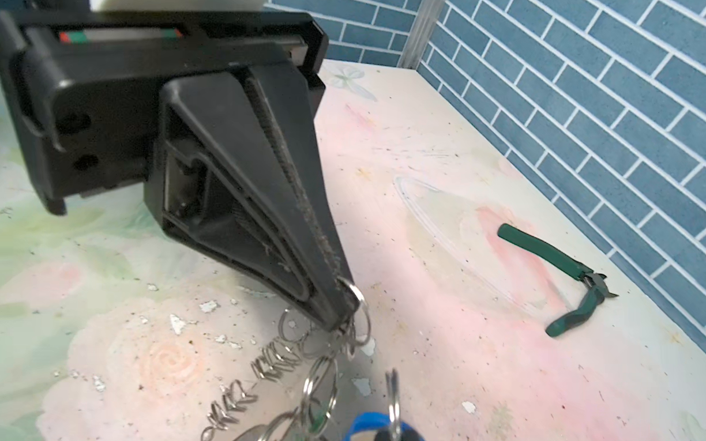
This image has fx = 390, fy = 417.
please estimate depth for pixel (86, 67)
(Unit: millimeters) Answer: It's about 104 mm away.
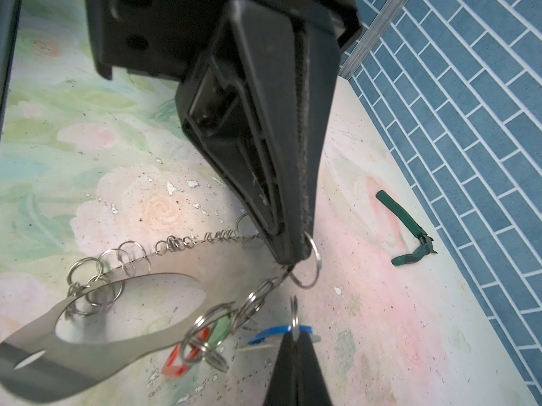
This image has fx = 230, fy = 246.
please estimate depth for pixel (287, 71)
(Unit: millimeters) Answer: It's about 76 mm away.
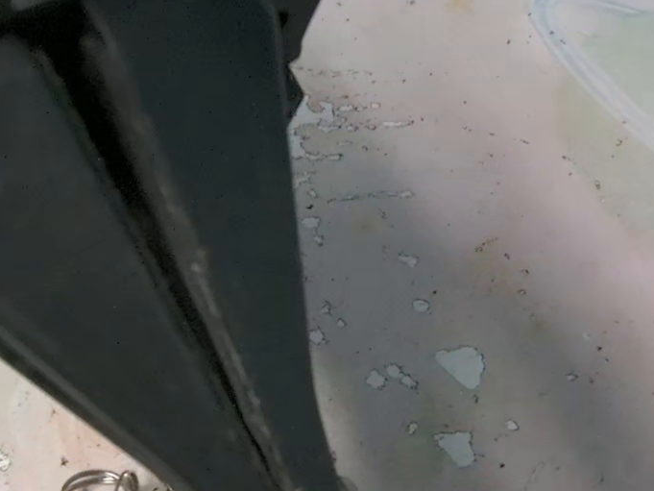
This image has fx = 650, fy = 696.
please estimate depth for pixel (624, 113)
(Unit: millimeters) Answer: It's about 365 mm away.
